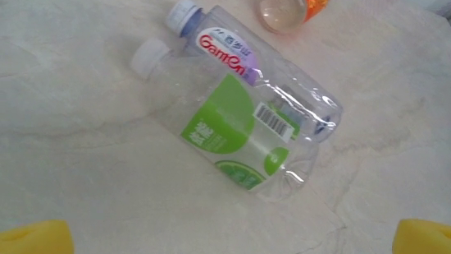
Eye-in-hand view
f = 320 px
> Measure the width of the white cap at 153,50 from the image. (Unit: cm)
About 1.7 cm.
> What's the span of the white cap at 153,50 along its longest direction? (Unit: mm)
About 31 mm.
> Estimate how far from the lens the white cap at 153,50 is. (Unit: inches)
About 9.6 in.
